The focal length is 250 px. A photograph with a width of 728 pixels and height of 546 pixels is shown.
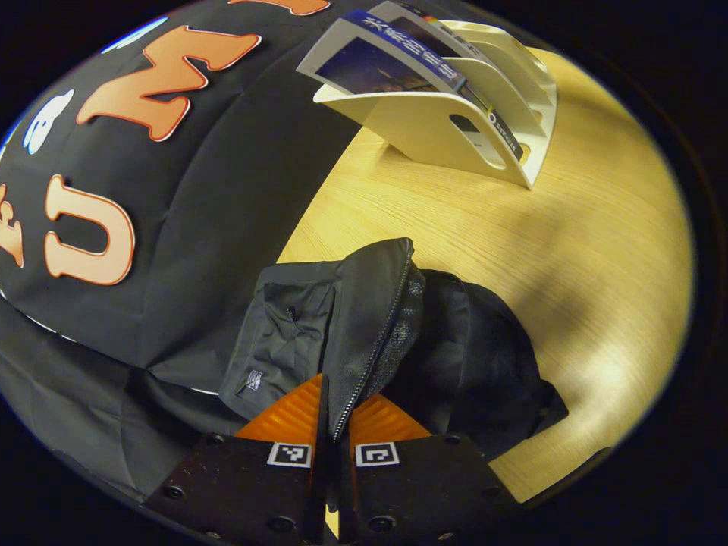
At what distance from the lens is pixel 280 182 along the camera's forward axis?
0.530 metres

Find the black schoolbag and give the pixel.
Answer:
[314, 326]

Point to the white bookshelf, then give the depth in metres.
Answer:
[449, 137], 0.206 metres

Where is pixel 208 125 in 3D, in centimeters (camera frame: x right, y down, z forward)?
(-30.8, -36.3, 34.0)

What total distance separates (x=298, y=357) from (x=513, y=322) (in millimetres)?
258

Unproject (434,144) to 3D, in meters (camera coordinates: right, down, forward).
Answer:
(0.091, -0.174, 0.246)

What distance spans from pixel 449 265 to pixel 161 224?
23.46 inches

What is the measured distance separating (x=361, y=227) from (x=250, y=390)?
13.72 inches

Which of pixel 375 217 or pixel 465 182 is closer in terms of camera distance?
pixel 465 182

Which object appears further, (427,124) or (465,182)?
(465,182)

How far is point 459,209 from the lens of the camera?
0.277m

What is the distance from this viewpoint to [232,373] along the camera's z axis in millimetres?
316

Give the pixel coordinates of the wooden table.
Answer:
(571, 250)

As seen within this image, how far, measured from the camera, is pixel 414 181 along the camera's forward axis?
0.350 m

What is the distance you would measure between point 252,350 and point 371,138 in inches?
22.04

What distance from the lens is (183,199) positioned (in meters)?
0.414

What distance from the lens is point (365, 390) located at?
106 millimetres

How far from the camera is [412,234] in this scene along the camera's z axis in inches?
12.68

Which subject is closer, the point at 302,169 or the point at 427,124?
the point at 427,124

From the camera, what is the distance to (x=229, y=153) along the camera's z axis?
414 millimetres
